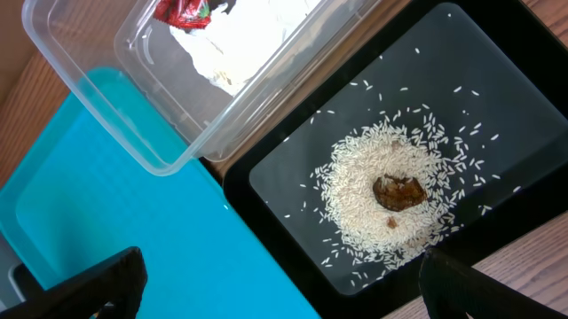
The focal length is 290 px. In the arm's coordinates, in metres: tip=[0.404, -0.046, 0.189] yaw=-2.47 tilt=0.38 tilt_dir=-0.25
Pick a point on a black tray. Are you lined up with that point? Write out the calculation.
Black tray: pixel (527, 163)
Spot straight below the gripper: (329, 170)
Offset right in the picture: about 0.163 m
Offset up in the picture: about 0.014 m
Picture right, in the arm's axes = (cos(yaw), sin(yaw)) = (cos(-2.47), sin(-2.47)) = (-0.783, -0.622)
Picture up, in the arm's axes = (-sin(yaw), cos(yaw)) = (0.622, -0.783)
Move = offset right * picture right + offset up * picture up = 0.163 * (-0.783, -0.622) + 0.014 * (0.622, -0.783) = (-0.119, -0.112) m
Goal = tip + move = (0.404, -0.046) + (-0.119, -0.112) = (0.285, -0.158) m
Length of the move = sqrt((-0.119)^2 + (-0.112)^2) = 0.163 m
Lined up (within 0.02 m)? 0.163 >= 0.02, so no
